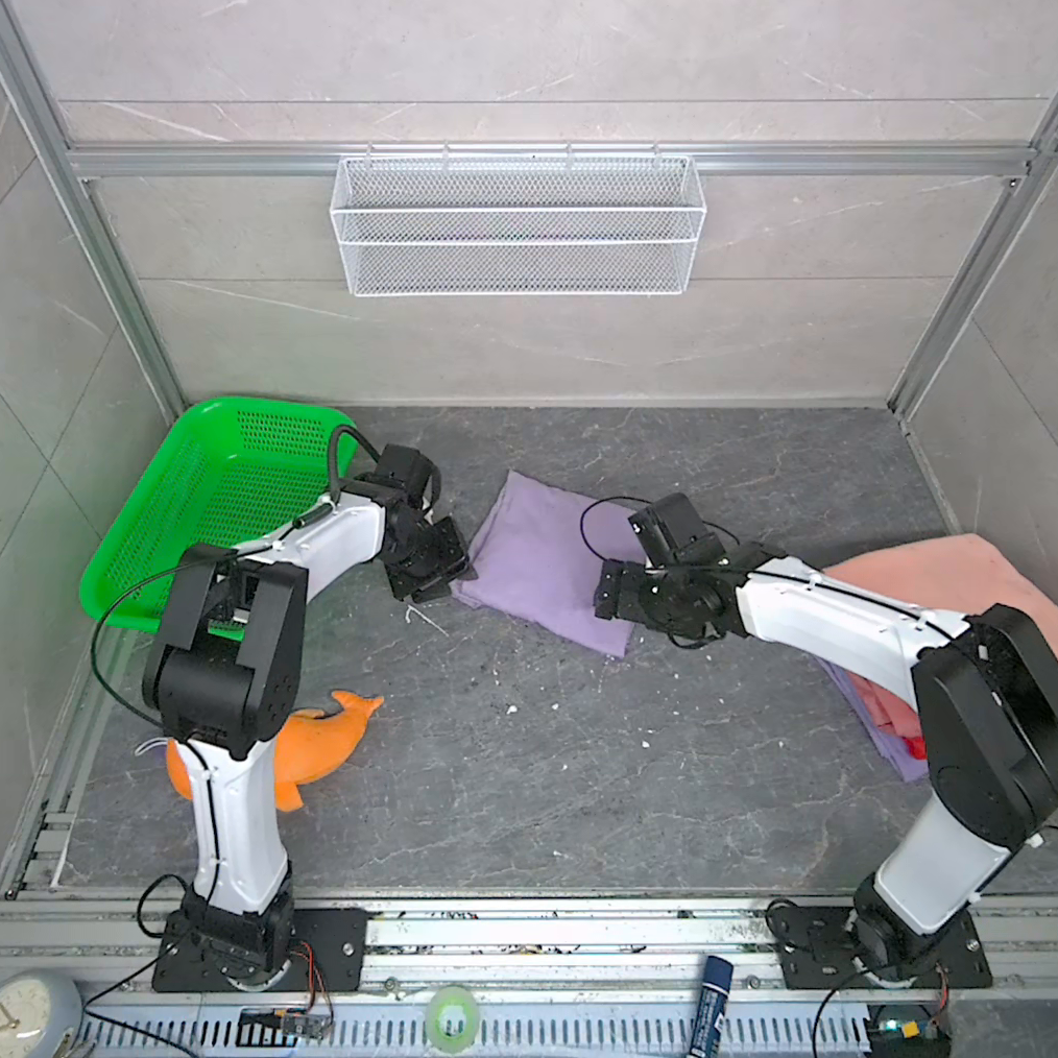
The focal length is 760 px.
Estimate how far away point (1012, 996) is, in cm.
73.2
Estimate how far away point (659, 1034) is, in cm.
71.1
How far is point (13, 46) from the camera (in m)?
0.822
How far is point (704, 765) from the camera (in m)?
0.871
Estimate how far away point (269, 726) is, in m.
0.543
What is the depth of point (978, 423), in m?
1.107
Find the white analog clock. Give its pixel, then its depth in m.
(26, 1013), 0.684 m
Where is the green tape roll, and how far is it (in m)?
(449, 995), 0.723 m
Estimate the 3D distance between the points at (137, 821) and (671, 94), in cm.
101.8
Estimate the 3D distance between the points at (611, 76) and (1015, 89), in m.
0.474
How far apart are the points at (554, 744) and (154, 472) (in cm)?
63.5
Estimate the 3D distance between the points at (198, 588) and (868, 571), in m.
0.775
